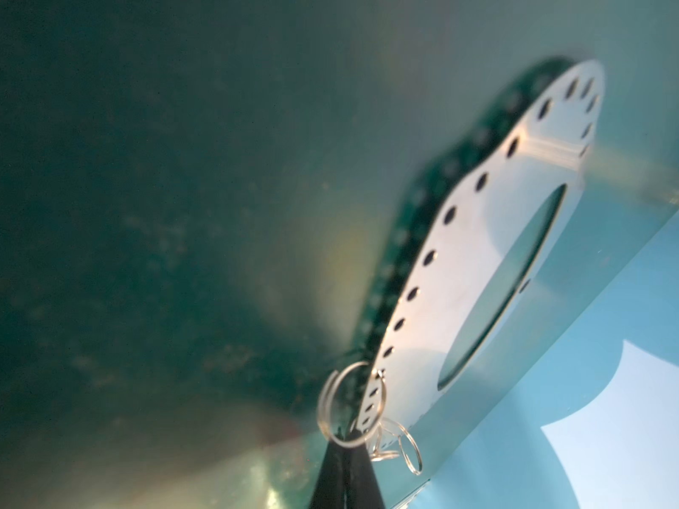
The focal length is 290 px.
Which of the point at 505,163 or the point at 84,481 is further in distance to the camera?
the point at 505,163

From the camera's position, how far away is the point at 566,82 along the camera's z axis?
67 millimetres

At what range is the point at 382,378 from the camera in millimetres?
93

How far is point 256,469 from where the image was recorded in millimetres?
79

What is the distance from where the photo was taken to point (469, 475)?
531 millimetres

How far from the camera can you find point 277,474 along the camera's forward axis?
9.0 centimetres

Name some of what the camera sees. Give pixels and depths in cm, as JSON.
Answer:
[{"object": "plate", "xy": [471, 246], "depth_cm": 8.2}]

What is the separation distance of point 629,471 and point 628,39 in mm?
662

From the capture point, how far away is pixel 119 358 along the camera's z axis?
3.8 cm

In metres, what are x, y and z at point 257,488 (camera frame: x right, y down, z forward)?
(-0.026, 0.071, 0.087)

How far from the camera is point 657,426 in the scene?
42.9cm

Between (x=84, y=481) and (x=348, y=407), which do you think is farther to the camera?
(x=348, y=407)

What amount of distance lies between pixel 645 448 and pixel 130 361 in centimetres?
71.6

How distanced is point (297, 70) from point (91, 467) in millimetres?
63

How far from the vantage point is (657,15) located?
0.079 metres

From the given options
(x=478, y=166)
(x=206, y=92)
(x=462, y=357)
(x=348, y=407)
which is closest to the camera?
(x=206, y=92)

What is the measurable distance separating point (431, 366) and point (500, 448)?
1.870 feet

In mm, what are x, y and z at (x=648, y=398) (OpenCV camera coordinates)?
(516, 222, 445)
